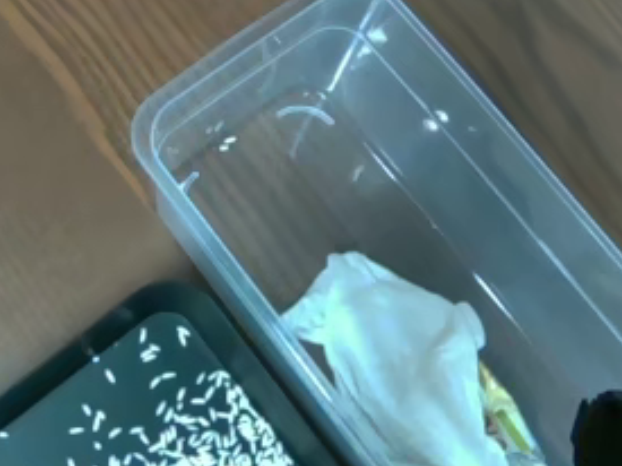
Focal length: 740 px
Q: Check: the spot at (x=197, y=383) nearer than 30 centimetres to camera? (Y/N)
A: N
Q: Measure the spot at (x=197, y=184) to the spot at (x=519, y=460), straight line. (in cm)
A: 20.3 centimetres
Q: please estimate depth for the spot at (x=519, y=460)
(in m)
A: 0.361 metres
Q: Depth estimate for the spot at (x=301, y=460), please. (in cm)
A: 36.4 centimetres
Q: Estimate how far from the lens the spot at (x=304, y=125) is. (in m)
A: 0.404 metres
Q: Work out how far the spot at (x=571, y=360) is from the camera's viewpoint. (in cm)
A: 40.5 centimetres
